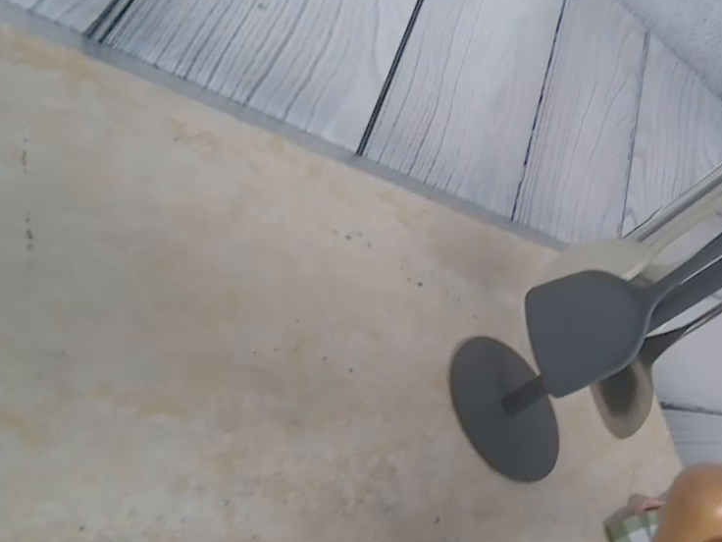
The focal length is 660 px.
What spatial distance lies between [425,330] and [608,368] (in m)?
0.170

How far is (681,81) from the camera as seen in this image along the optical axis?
0.671m

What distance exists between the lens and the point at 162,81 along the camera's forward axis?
542mm

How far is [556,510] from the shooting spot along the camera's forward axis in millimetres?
558

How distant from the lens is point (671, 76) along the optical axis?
66.2 cm

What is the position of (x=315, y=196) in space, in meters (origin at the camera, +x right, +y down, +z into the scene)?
(-0.031, -0.055, 0.577)

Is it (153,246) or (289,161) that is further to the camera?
(289,161)

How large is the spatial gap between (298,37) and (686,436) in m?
0.638

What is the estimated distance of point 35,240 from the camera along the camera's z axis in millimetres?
417

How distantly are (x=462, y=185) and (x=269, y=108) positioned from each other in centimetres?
23.0

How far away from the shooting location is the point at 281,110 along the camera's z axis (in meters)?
0.614

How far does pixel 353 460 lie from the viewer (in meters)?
0.461

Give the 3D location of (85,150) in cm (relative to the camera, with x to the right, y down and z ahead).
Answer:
(-16.7, -6.8, 47.0)

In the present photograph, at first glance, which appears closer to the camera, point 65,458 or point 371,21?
point 65,458

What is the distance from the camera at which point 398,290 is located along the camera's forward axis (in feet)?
1.905

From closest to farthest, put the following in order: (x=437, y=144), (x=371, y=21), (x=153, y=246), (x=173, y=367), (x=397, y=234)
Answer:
(x=173, y=367) → (x=153, y=246) → (x=371, y=21) → (x=397, y=234) → (x=437, y=144)

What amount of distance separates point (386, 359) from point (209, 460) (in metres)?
0.172

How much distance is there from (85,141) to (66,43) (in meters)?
0.077

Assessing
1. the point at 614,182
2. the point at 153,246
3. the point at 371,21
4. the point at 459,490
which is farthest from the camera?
the point at 614,182

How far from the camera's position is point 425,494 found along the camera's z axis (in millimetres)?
482

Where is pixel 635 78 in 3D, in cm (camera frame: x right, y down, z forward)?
(28.8, -18.7, 65.9)

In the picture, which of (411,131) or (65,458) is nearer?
(65,458)

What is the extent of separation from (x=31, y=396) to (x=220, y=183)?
20.3cm
